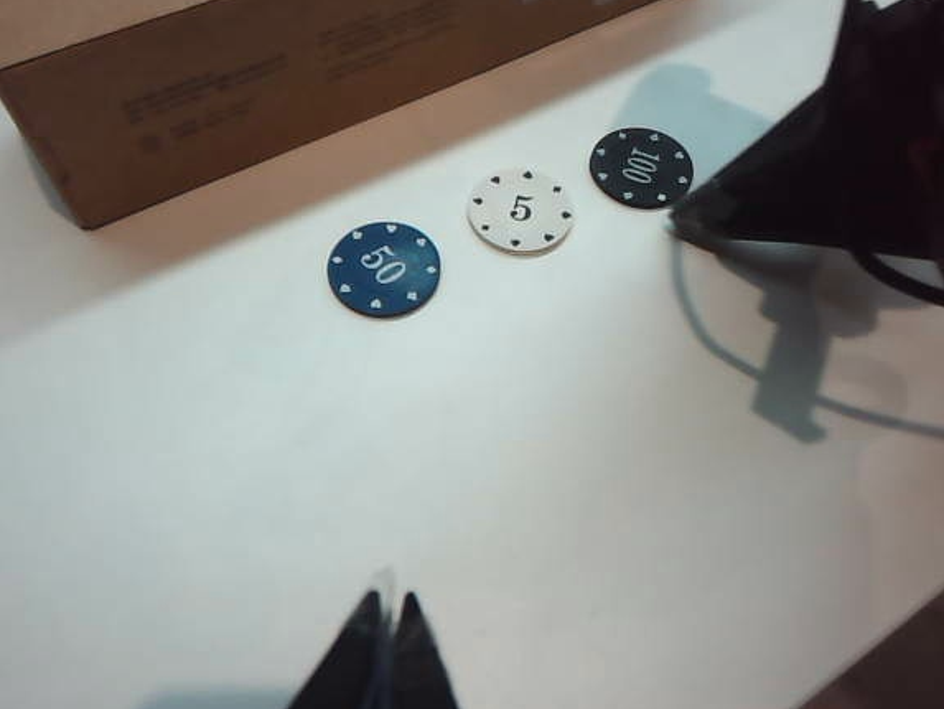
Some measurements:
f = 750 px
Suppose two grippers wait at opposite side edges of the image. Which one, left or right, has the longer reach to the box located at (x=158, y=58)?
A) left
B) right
B) right
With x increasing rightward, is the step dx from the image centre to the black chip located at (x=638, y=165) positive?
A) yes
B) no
A) yes
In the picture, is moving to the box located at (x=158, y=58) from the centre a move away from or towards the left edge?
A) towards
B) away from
A) towards
